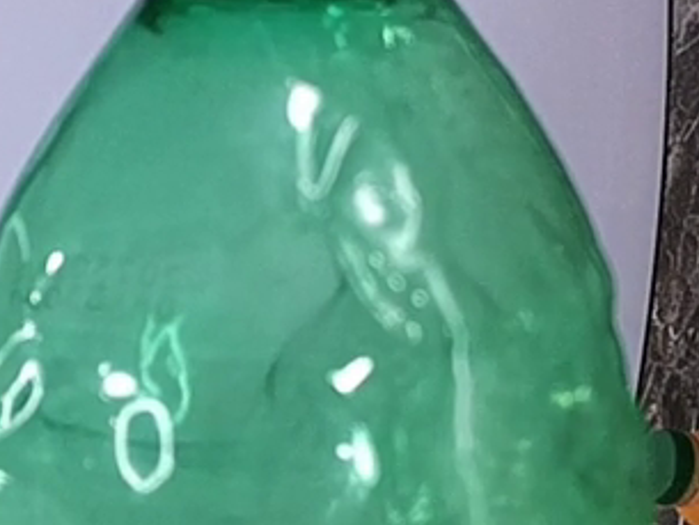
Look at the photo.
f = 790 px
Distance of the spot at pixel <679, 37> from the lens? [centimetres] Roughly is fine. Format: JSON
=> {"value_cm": 67}
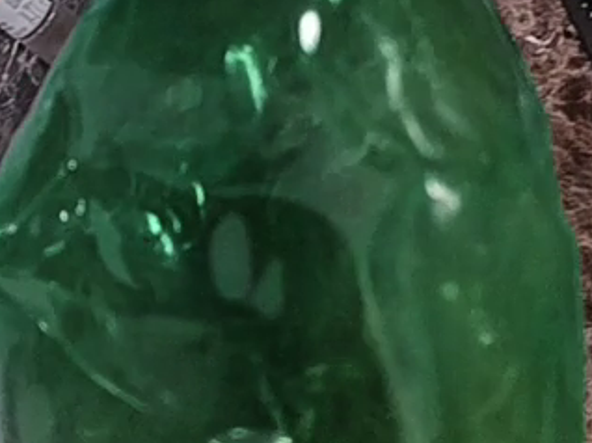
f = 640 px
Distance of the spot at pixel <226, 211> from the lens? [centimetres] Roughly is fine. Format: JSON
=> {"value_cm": 5}
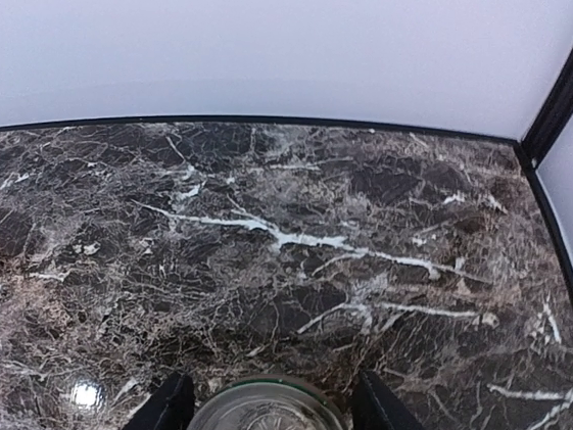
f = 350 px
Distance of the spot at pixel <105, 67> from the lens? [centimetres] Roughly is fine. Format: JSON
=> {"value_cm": 35}
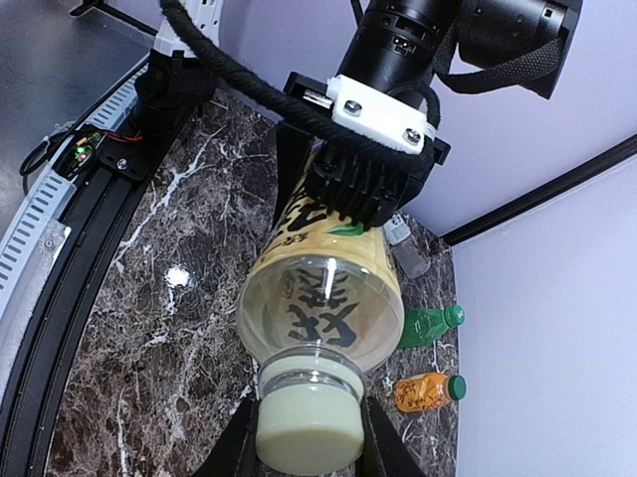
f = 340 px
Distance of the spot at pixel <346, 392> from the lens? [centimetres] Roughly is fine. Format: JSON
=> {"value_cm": 9}
